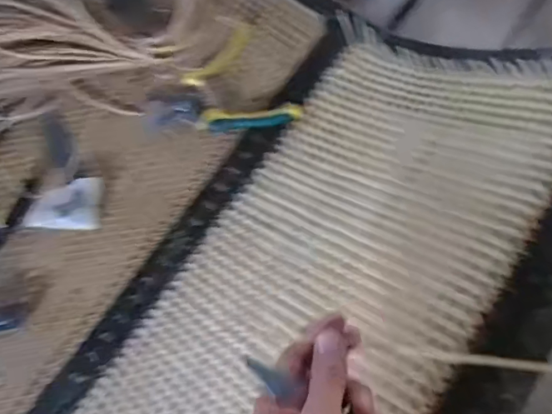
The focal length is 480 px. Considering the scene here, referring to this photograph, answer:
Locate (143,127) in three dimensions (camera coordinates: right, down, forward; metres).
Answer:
(-0.157, -0.093, 0.585)

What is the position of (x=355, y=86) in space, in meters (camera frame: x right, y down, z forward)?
(0.097, -0.147, 0.596)

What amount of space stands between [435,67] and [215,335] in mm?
395

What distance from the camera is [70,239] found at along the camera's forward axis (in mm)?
546

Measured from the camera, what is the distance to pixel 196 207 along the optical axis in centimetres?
57.3

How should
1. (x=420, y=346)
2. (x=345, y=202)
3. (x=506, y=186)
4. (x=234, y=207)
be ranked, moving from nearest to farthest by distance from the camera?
(x=420, y=346), (x=506, y=186), (x=345, y=202), (x=234, y=207)

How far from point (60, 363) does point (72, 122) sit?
278 millimetres

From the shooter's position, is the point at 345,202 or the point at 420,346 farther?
the point at 345,202

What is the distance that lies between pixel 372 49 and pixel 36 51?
40.9 centimetres

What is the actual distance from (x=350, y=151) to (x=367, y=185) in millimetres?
56

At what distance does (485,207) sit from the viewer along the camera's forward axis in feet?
1.45

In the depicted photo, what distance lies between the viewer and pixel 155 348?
1.657 ft

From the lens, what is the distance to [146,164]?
578mm

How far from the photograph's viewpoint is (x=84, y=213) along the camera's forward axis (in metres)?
0.55

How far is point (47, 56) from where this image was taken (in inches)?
23.68

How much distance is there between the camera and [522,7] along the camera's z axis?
1.50 meters

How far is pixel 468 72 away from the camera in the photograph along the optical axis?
0.54 meters

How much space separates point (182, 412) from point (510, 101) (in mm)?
450

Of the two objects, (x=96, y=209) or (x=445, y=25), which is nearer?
(x=96, y=209)

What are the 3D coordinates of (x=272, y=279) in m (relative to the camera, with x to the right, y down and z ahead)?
(-0.003, 0.075, 0.495)

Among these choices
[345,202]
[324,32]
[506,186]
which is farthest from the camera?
[324,32]

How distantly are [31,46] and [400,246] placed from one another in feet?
1.61

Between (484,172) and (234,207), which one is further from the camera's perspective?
(234,207)
